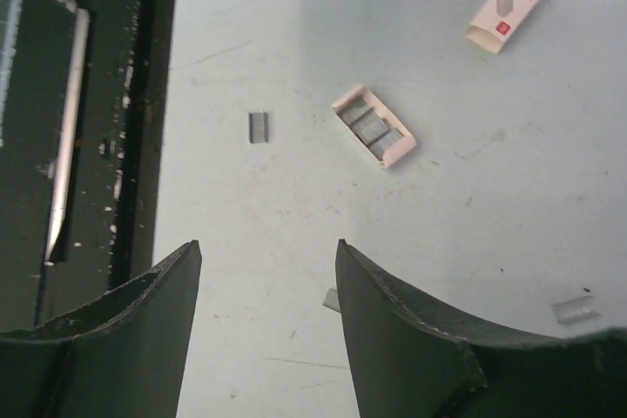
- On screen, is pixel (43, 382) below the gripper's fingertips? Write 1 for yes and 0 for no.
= 1
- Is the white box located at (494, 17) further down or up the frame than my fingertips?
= up
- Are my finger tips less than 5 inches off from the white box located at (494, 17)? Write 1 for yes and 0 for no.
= 0
